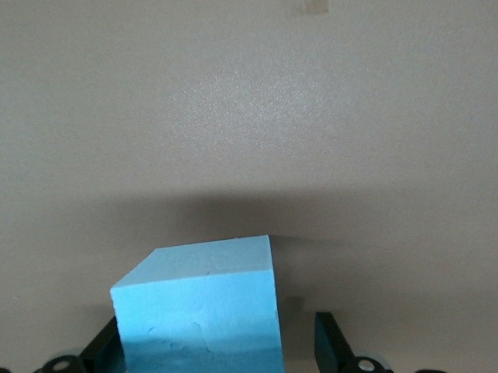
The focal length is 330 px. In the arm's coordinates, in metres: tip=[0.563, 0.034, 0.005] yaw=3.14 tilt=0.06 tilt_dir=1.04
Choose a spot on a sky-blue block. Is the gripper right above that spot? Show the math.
Sky-blue block: pixel (196, 306)
Spot straight below the gripper: (225, 320)
Gap right in the picture ≈ -0.006 m
Gap up in the picture ≈ 0.028 m
Picture right, in the arm's axes = (cos(yaw), sin(yaw)) = (cos(3.14), sin(3.14)) = (-1.000, 0.002)
Picture up, in the arm's axes = (-sin(yaw), cos(yaw)) = (-0.002, -1.000)
Move = gap right × picture right + gap up × picture up = -0.006 × (-1.000, 0.002) + 0.028 × (-0.002, -1.000) = (0.006, -0.028) m
Target = tip + move = (0.563, 0.034) + (0.006, -0.028) = (0.569, 0.006) m
Distance to move = √(0.006² + (-0.028)²) = 0.029 m
Lined up (within 0.02 m)? 0.029 ≥ 0.02, so no
